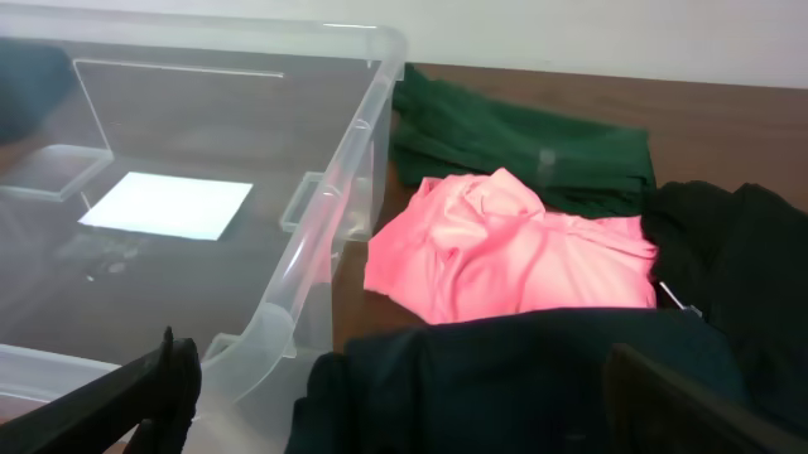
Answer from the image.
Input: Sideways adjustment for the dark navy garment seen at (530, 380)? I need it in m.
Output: 0.060 m right
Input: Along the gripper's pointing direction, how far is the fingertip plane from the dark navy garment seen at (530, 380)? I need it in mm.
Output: 70 mm
